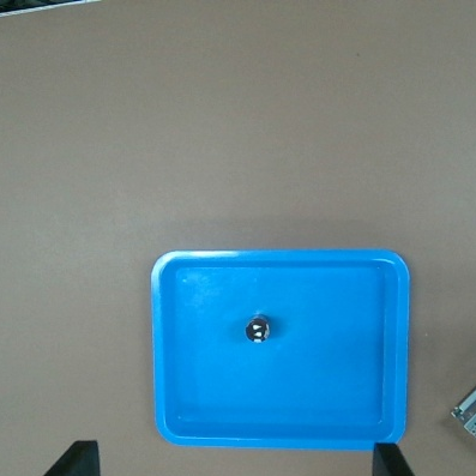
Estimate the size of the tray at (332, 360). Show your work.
Actual size ≈ 33.7 cm
Edges: (152, 350), (408, 350)
Size in pixels = 408 - 152 = 256 px
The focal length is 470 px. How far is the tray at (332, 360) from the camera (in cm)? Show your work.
Distance = focal length * actual size / size in pixels = 470 * 33.7 / 256 = 61.9 cm
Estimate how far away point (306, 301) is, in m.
0.63
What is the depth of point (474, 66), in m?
0.59
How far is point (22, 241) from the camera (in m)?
0.65
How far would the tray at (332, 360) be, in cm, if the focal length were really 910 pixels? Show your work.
Distance = focal length * actual size / size in pixels = 910 * 33.7 / 256 = 119.8 cm
